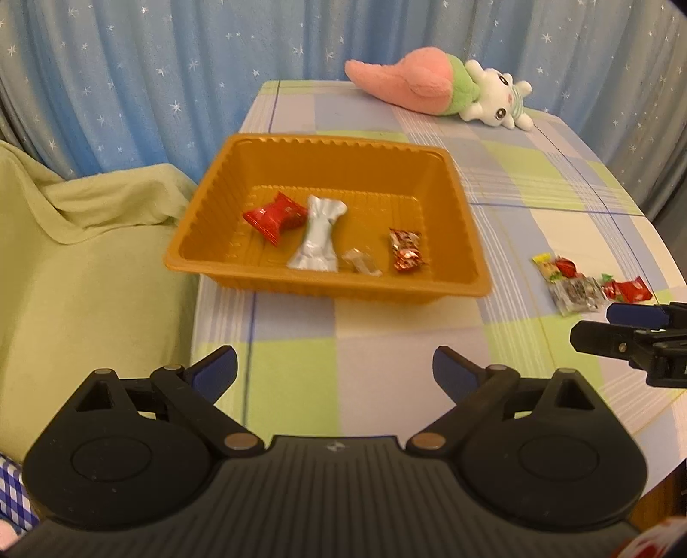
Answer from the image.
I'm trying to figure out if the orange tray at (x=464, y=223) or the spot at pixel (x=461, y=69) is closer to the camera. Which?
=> The orange tray at (x=464, y=223).
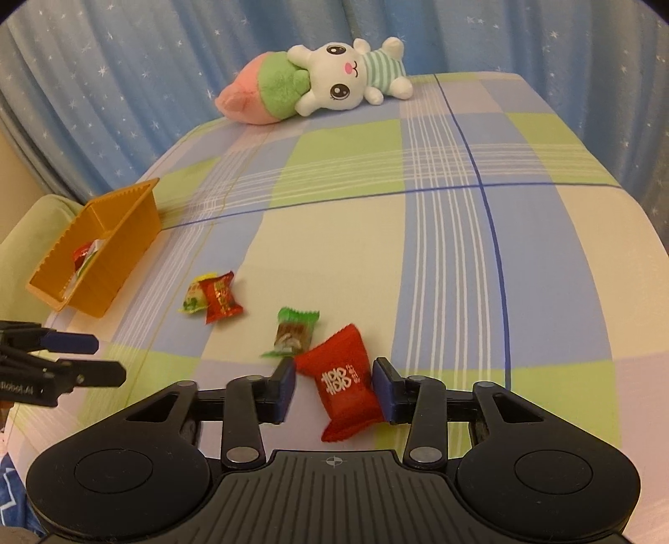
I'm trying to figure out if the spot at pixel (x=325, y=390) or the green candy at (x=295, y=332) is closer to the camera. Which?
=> The spot at pixel (x=325, y=390).
